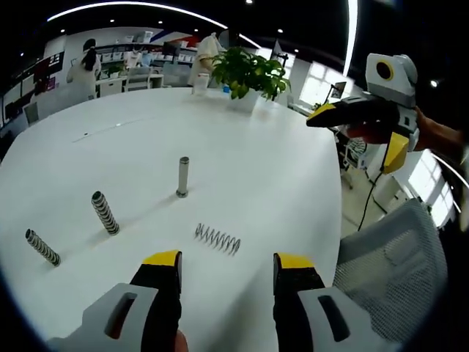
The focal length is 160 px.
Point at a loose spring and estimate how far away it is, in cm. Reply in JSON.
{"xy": [218, 238], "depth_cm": 17.2}
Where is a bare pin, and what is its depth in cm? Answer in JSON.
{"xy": [182, 177], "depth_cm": 18.8}
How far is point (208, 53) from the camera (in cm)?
106.4
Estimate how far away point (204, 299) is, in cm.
11.3
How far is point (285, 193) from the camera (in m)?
0.273
